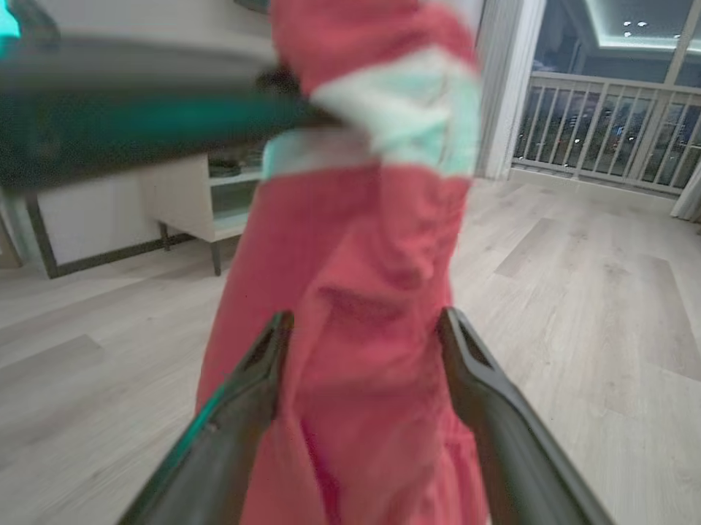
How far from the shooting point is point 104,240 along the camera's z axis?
139.2 centimetres

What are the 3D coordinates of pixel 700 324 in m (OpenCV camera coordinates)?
(1.342, 0.237, 1.314)

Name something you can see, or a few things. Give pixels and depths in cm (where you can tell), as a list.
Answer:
- low white cabinet [189,197]: 127.4 cm
- red cloth [364,240]
- balcony railing [598,139]: 343.6 cm

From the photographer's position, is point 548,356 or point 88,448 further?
point 548,356

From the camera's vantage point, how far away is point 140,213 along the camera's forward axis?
1483 mm

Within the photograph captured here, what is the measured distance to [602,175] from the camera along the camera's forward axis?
11.459ft

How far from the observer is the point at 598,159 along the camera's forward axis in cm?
347.3

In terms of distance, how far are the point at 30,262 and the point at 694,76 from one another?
480.9 cm

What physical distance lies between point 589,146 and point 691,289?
240.2 cm

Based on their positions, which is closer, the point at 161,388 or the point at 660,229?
the point at 161,388

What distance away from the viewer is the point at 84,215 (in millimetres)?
1304

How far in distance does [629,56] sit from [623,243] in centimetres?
229.4

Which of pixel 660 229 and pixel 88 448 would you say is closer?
pixel 88 448

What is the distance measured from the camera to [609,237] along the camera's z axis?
87.98 inches

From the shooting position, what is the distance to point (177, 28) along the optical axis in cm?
128.9

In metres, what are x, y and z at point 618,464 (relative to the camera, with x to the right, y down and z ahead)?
(0.568, 0.430, 0.736)

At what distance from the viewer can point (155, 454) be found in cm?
69.2

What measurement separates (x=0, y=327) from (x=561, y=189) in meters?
4.033
